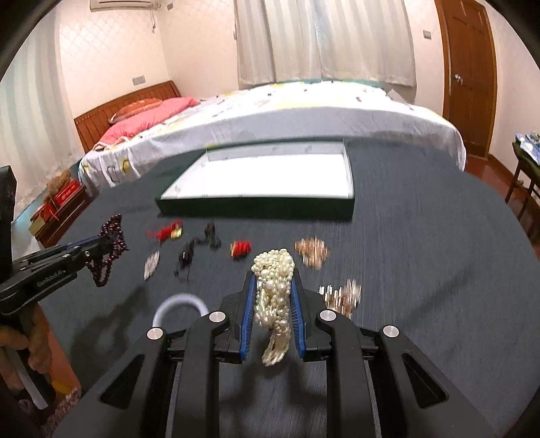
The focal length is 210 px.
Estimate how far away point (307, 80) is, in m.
1.491
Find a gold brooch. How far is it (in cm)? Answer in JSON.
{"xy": [314, 253], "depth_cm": 22.3}
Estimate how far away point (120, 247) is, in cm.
16.4
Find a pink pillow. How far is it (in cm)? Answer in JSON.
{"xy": [122, 131], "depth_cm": 99.3}
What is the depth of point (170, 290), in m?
0.218
